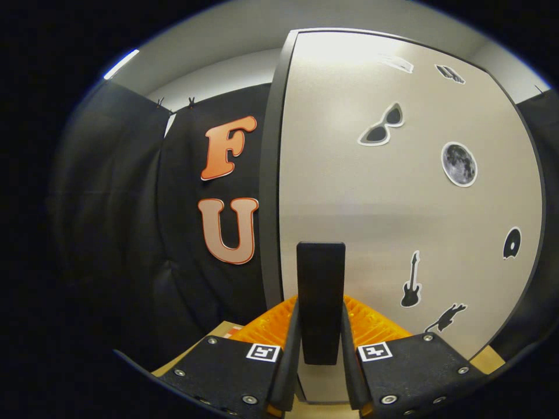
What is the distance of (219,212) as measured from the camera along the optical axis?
84.3 cm

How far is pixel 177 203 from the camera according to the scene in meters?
0.923

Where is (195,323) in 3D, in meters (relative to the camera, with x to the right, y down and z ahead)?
(-0.557, 0.753, 0.870)

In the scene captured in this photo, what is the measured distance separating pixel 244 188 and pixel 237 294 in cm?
56.8

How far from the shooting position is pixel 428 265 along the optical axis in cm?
12.6

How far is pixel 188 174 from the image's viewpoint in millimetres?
910

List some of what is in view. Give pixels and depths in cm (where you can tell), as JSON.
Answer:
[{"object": "black upright handle", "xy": [321, 299]}, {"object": "moon", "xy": [459, 164]}, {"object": "guitar", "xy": [411, 282]}, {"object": "pale cabinet door", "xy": [410, 221], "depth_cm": 13.3}]

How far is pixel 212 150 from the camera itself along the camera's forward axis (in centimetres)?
86.9

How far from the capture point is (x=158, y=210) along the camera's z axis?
36.38 inches

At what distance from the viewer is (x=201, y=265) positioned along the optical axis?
34.77 inches

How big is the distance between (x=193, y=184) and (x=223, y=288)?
23.77 inches

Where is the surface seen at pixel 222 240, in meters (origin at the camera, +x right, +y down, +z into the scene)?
(-0.268, 0.158, 0.840)

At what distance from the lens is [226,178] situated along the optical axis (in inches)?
32.91

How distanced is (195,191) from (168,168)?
0.292m

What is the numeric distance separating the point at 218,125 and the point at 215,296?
1.006 m
